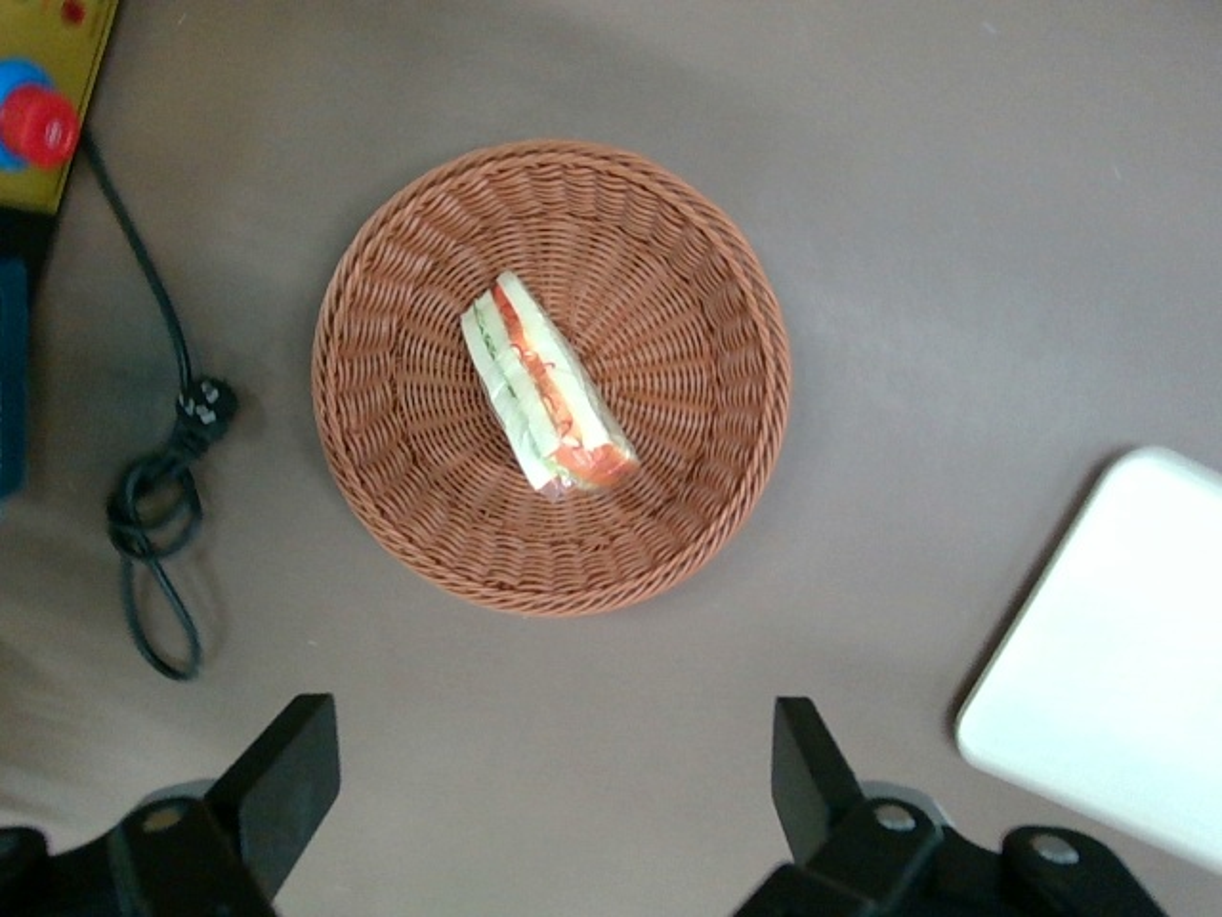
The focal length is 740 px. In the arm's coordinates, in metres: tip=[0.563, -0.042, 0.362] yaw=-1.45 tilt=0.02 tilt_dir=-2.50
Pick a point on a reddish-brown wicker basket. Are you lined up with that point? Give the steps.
Reddish-brown wicker basket: at (642, 272)
Going straight down, the gripper lands at: (587, 482)
Gap right in the image: about 0.036 m
Gap up in the image: about 0.120 m
Image right, in the arm's axes = (cos(yaw), sin(yaw)) = (cos(-1.45), sin(-1.45)) = (0.121, -0.993)
Image up, in the arm's axes = (-sin(yaw), cos(yaw)) = (0.993, 0.121)
Move = gap right * image right + gap up * image up = 0.036 * (0.121, -0.993) + 0.120 * (0.993, 0.121) = (0.124, -0.021) m
New position = tip + move = (0.563, -0.042) + (0.124, -0.021) = (0.687, -0.063) m
Distance to move = sqrt(0.124^2 + (-0.021)^2) = 0.126 m
Lined up (within 0.02 m)? 0.126 >= 0.02, so no
